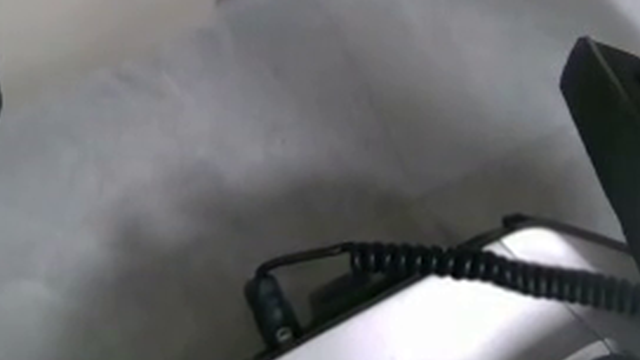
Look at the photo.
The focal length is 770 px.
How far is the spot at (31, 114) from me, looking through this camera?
About 0.719 meters.
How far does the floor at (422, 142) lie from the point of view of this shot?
About 0.784 meters.
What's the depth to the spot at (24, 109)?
About 0.718 meters.
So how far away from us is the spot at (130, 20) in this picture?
About 0.570 meters.
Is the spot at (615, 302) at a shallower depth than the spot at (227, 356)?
Yes.
